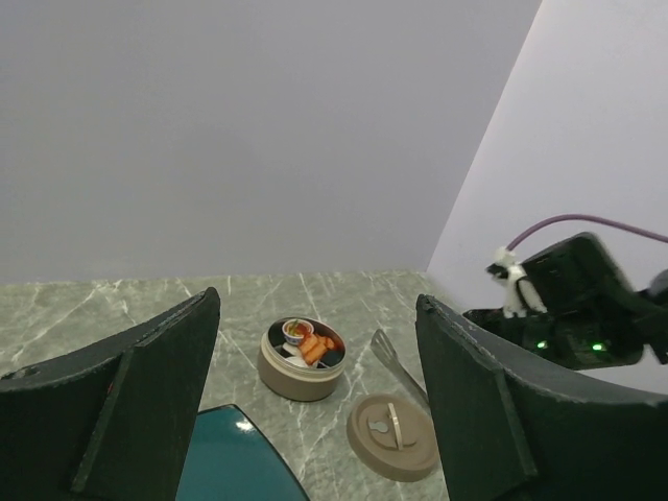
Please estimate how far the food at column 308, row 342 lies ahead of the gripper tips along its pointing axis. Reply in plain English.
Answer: 17.0 centimeters from the fingertips.
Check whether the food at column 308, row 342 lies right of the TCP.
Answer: Nope
